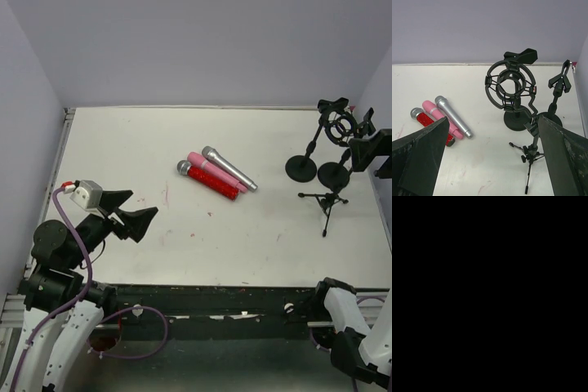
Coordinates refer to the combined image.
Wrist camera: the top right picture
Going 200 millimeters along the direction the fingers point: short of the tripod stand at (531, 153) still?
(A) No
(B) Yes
(A) No
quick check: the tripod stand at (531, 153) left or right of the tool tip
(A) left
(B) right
(B) right
